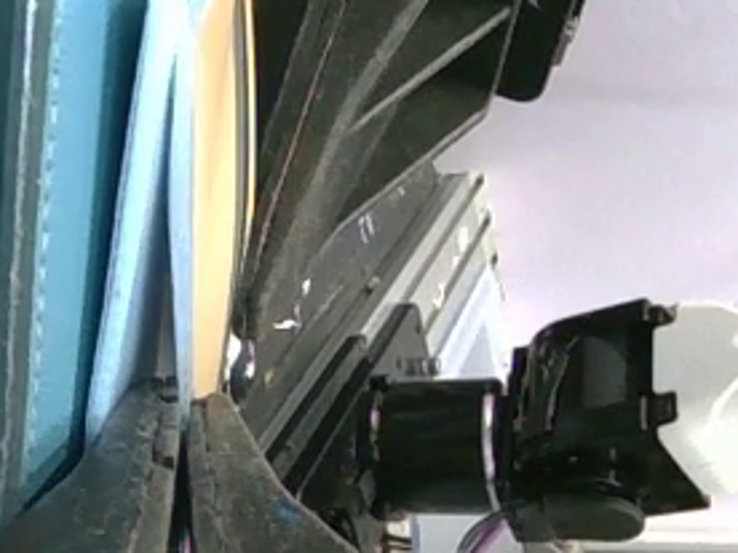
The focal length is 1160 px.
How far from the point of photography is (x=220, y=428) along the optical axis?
4.82 inches

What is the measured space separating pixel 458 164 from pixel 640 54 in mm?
134

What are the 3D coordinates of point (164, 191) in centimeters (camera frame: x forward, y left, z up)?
(12.5, 2.3, 0.9)

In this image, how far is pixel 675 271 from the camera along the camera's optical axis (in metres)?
0.798

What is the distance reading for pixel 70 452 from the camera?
12.9cm

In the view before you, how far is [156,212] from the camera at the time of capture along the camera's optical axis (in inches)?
4.91

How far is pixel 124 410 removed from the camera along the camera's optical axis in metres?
0.128

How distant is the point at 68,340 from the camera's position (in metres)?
0.121

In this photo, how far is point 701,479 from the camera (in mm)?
473

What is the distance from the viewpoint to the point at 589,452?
0.483 meters

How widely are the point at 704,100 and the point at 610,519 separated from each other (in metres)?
0.346

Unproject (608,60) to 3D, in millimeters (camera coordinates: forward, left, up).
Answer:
(747, -145, 135)

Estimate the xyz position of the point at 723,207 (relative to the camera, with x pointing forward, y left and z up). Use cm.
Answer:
(77.1, -22.0, 4.4)

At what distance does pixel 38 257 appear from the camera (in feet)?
0.372

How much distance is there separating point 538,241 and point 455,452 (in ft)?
1.045

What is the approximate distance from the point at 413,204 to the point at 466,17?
0.471 meters

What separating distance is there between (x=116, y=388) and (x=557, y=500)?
0.385 metres
